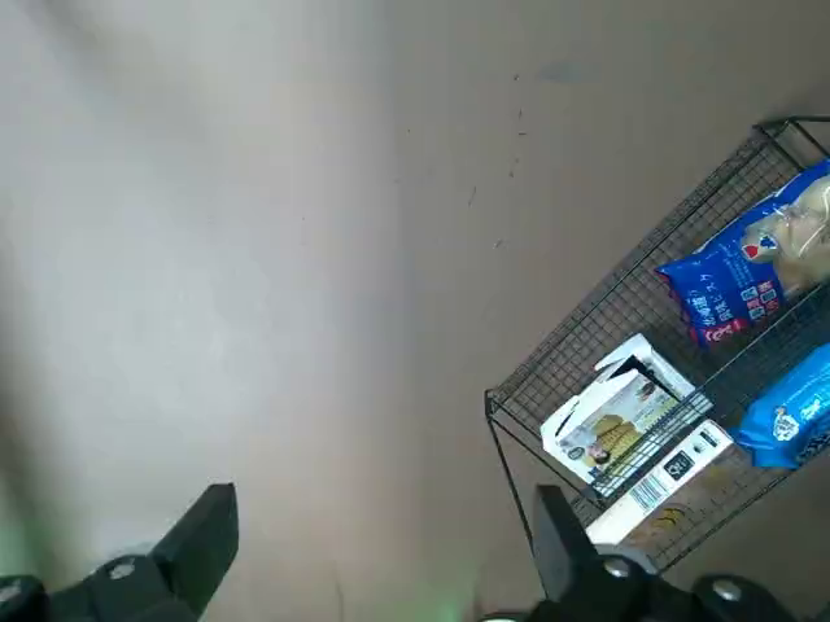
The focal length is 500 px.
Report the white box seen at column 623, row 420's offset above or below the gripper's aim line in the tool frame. Down by 99 mm
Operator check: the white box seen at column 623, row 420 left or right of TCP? Right
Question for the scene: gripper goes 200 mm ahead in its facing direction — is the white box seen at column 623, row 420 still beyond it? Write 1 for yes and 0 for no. 1
